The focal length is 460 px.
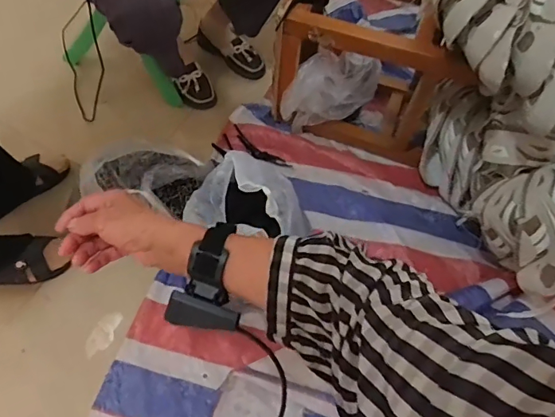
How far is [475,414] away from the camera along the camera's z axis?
8.36 inches

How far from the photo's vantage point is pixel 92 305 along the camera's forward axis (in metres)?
0.879

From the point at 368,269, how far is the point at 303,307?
67 mm

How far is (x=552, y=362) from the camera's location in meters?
0.213

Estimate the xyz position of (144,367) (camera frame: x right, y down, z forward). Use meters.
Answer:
(-0.241, 0.284, 0.846)

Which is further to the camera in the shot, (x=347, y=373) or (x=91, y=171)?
(x=91, y=171)

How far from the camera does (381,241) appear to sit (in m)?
0.976

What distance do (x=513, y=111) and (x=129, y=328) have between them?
0.774 meters

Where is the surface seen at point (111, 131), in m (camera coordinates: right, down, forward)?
(-0.408, -0.188, 1.101)

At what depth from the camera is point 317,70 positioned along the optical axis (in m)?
0.991

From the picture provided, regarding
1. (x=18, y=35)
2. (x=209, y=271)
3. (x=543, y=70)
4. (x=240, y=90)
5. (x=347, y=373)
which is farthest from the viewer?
(x=18, y=35)

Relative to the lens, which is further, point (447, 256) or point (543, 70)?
point (447, 256)

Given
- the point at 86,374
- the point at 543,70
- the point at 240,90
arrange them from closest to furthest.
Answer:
1. the point at 543,70
2. the point at 86,374
3. the point at 240,90

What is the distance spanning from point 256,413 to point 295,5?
2.437 feet

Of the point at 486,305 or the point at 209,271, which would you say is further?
the point at 486,305

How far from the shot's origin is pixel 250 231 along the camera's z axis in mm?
840

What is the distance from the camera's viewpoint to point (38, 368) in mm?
832

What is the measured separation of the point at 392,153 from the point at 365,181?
0.096 meters

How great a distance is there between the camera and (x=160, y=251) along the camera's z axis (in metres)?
0.445

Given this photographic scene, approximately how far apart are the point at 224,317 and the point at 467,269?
64.5 centimetres

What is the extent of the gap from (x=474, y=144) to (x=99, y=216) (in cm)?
71.5

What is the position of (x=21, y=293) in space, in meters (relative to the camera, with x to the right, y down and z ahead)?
(-0.494, 0.162, 0.876)

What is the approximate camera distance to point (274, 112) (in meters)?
1.102
